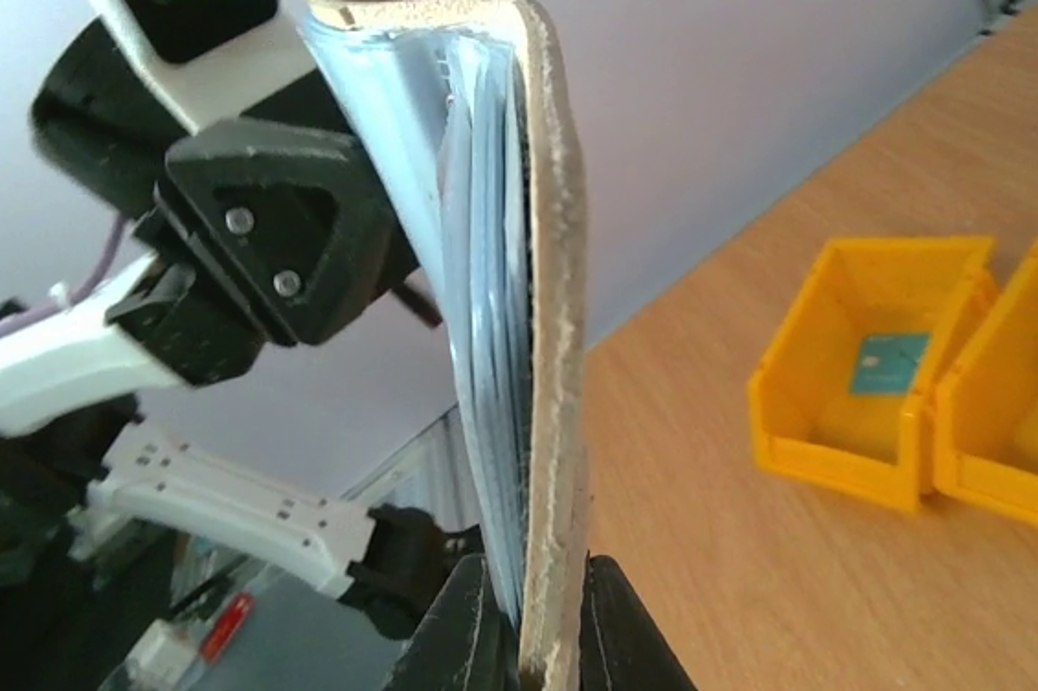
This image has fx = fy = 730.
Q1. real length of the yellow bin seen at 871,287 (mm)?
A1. 181

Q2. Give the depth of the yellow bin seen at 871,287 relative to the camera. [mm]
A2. 554

